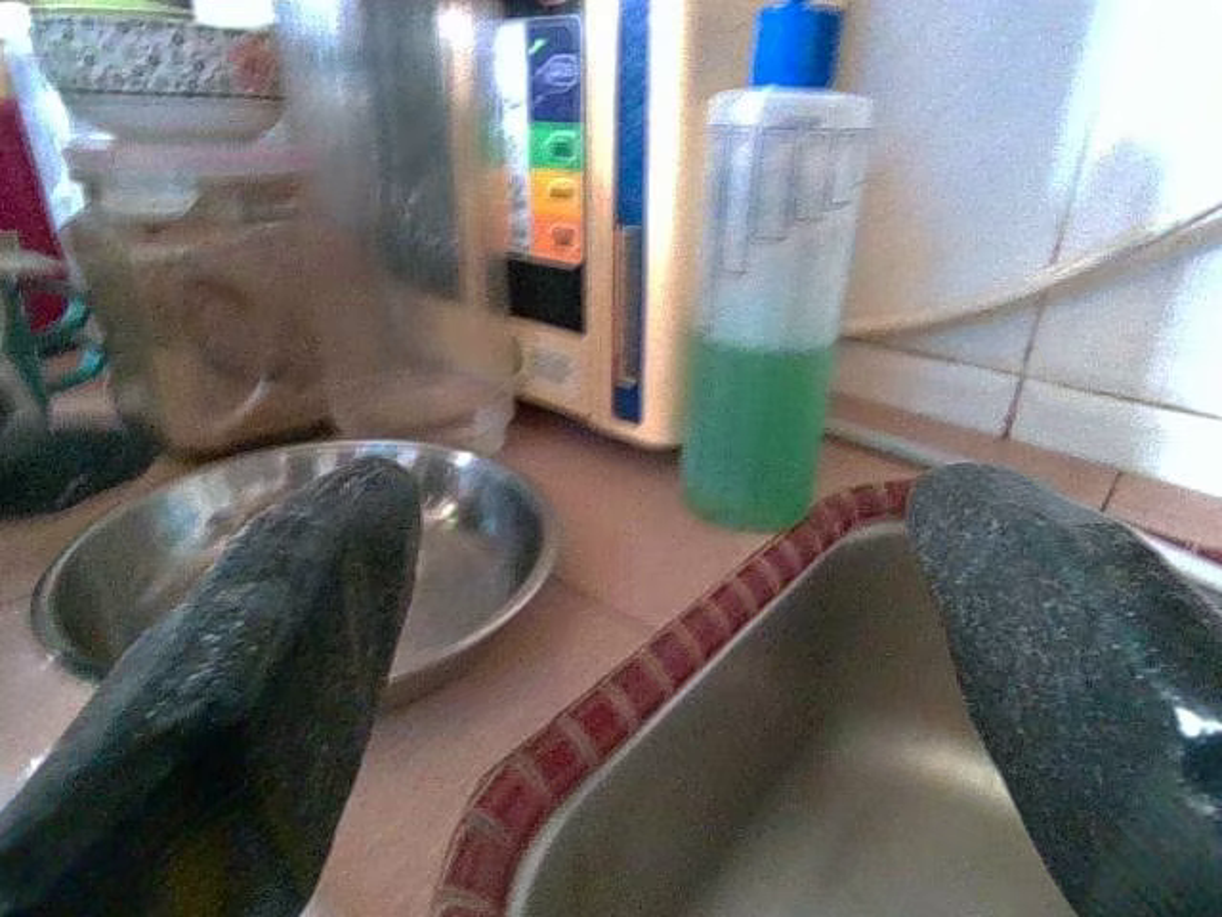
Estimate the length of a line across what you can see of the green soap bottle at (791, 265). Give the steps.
Actual size ≈ 5.4 cm
Opposite edges: (702, 258), (849, 270)
Size in pixels = √((849 − 702)² + (270 − 258)²) = 147 px
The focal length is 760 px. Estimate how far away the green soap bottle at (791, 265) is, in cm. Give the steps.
Depth = focal length × actual size ÷ size in pixels = 760 × 5.4 ÷ 147 = 27.9 cm
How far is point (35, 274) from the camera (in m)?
0.32
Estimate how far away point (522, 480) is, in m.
0.30
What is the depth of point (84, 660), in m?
0.20
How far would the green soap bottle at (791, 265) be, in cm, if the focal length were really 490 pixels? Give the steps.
Depth = focal length × actual size ÷ size in pixels = 490 × 5.4 ÷ 147 = 18.0 cm
